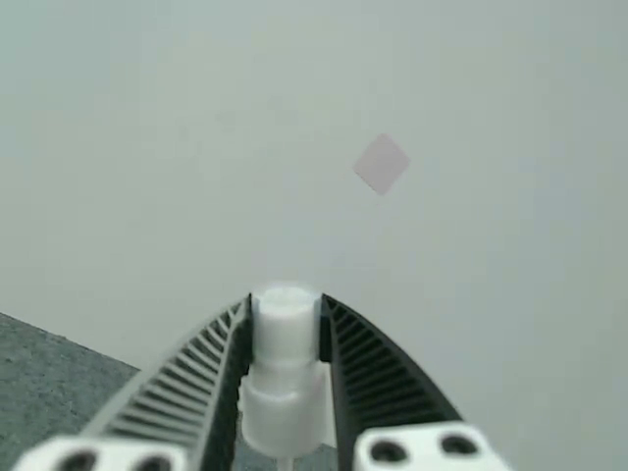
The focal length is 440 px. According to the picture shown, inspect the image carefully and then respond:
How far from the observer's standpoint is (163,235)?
47.3 centimetres

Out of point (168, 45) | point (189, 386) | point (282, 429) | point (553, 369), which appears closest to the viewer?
point (189, 386)

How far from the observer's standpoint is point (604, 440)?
28.25 inches

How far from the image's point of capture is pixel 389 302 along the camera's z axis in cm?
55.3

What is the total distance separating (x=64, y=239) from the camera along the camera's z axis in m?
0.46

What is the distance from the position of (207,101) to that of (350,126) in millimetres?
144

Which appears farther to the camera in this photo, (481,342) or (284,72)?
(481,342)

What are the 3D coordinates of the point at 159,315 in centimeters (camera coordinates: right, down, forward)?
(-17.8, 8.7, 50.5)

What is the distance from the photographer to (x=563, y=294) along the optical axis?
0.59m

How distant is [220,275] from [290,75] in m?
0.23

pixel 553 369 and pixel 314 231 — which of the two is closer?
pixel 314 231

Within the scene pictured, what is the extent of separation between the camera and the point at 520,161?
19.86 inches

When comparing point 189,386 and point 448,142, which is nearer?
point 189,386

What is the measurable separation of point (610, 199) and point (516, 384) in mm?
284

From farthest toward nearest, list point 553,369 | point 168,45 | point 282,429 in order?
1. point 553,369
2. point 168,45
3. point 282,429

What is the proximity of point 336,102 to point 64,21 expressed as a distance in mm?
251

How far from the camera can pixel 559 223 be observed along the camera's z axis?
21.49 inches

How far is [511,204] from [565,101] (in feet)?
0.41

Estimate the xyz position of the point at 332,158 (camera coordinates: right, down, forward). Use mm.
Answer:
(17, -86, 468)

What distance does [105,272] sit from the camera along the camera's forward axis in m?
0.48

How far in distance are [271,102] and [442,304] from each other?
327mm

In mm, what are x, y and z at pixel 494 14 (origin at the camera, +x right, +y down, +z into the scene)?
(175, -221, 436)

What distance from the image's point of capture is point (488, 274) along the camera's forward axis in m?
0.56
